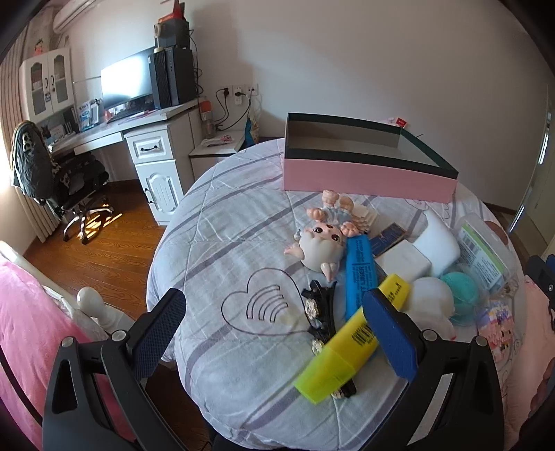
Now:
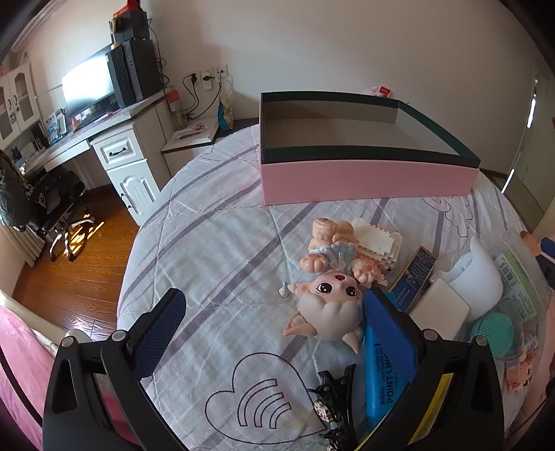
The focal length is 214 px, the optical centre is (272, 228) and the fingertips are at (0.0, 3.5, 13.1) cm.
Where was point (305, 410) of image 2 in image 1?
[298, 310]
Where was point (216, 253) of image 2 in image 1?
[246, 211]
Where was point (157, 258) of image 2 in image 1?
[201, 211]
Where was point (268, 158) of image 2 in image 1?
[290, 155]
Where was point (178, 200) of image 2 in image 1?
[218, 180]
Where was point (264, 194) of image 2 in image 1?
[283, 181]
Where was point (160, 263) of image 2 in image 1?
[203, 214]
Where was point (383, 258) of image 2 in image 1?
[360, 221]
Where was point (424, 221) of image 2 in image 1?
[402, 212]
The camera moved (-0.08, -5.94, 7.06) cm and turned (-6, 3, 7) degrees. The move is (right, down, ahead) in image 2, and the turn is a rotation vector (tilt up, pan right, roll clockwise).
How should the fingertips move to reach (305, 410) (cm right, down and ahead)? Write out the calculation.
Match in image 1: (298, 310)
Lens distortion: too large to triangulate
Estimated depth ≈ 8.7 cm
Right of the camera ≈ 1.9 cm
Down from the camera ≈ 10.3 cm
Offset = (right, down, depth) - fingertips = (1.9, 10.3, 8.7) - (0.0, 3.5, 13.1) = (1.9, 6.8, -4.4) cm
Between the fingers? no
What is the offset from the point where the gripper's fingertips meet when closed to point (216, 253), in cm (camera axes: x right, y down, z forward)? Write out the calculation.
Match in image 1: (246, 211)
Lens distortion: small
Without the rotation = (246, 211) rotated by (6, -3, -7) degrees = (231, 192)
Shift in y = 192 - 253 = -61 px
Pixels from centre = 192 - 228 = -36 px
Depth = (focal length * move down - pixels from centre * move ahead) / shift = (214 * (-5.94) - (-36) * 7.06) / (-61) = (-1271.16 - (-254.16)) / (-61) = -1017 / (-61) = 16.7 cm
Right of the camera = (x - centre x) * depth / focal length = (216 - 272) * 16.7 / 214 = -4.4 cm
Down from the camera = (y - centre y) * depth / focal length = (253 - 228) * 16.7 / 214 = 2.0 cm
Offset = (right, down, depth) - fingertips = (-4.4, 2.0, 16.7) - (0.0, 3.5, 13.1) = (-4.4, -1.5, 3.6) cm
Between the fingers? no
